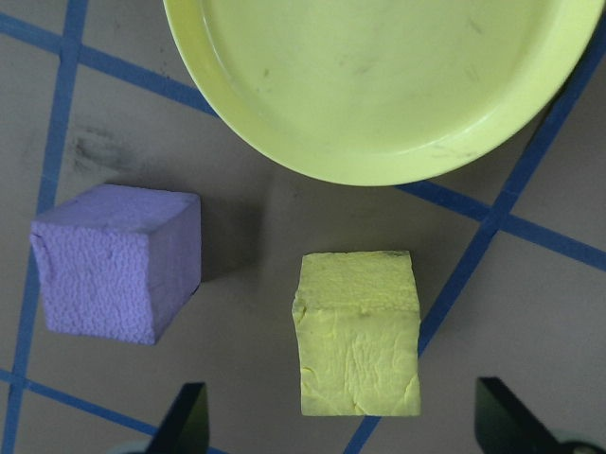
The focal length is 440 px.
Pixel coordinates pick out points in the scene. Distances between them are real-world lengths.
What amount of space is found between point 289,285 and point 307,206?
0.167ft

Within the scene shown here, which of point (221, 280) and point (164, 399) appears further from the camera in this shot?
point (164, 399)

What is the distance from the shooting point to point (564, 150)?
215 millimetres

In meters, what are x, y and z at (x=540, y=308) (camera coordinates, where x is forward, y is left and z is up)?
(0.248, -0.133, -0.047)

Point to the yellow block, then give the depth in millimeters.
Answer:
[359,333], 197 millimeters

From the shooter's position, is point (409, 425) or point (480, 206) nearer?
point (480, 206)

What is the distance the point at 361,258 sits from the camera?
23.9 centimetres

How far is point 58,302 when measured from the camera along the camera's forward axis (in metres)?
0.204

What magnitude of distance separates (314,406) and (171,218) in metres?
0.114

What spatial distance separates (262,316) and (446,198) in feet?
0.422

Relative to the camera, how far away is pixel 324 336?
0.653 feet

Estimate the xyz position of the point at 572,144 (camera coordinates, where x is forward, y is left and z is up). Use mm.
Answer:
(214, -130, 40)

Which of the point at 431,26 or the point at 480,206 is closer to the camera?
the point at 431,26

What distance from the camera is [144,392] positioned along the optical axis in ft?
0.994

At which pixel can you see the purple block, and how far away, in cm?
(116,262), 19.4 cm

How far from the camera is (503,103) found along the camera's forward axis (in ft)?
0.667

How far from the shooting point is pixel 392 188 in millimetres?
231

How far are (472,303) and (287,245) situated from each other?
0.111m

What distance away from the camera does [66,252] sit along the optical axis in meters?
0.194
